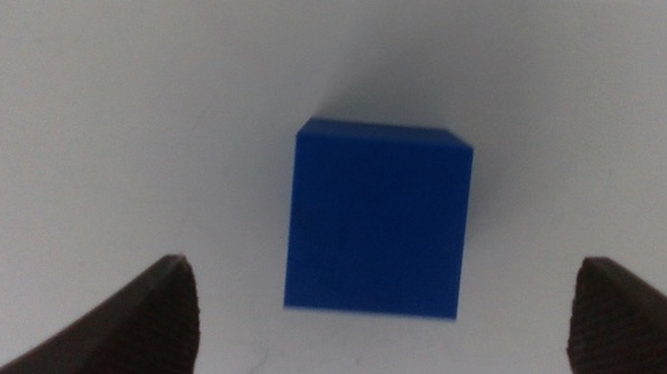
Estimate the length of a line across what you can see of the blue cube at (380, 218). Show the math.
True span: about 4.8 cm
Edge pixels: (291, 211), (466, 226)
Apparent span = sqrt((466 - 291)^2 + (226 - 211)^2) = 176 px
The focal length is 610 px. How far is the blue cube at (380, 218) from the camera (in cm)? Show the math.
Distance = focal length * true span / apparent span = 610 * 4.8 / 176 = 16.6 cm
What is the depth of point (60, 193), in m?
0.217
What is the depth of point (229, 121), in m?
0.215
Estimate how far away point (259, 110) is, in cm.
21.4
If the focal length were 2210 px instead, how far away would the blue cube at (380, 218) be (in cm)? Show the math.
Distance = focal length * true span / apparent span = 2210 * 4.8 / 176 = 60.3 cm
